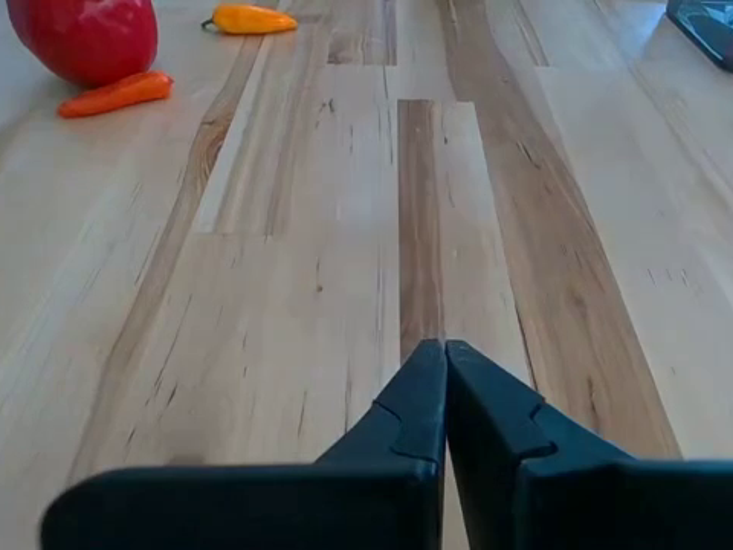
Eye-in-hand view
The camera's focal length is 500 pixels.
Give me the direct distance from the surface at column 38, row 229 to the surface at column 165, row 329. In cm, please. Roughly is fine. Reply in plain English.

Around 8 centimeters, point to point.

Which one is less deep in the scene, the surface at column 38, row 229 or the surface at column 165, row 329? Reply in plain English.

The surface at column 165, row 329 is nearer.

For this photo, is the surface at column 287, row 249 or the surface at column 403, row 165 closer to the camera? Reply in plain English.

It's the surface at column 287, row 249.

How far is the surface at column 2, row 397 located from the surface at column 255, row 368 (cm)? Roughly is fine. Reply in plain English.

It comes to 8 centimeters.

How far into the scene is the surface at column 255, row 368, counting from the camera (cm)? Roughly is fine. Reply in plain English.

Roughly 17 centimeters from the viewpoint.

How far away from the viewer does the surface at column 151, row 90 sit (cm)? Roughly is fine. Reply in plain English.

About 27 centimeters.

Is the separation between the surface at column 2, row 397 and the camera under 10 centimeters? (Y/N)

N

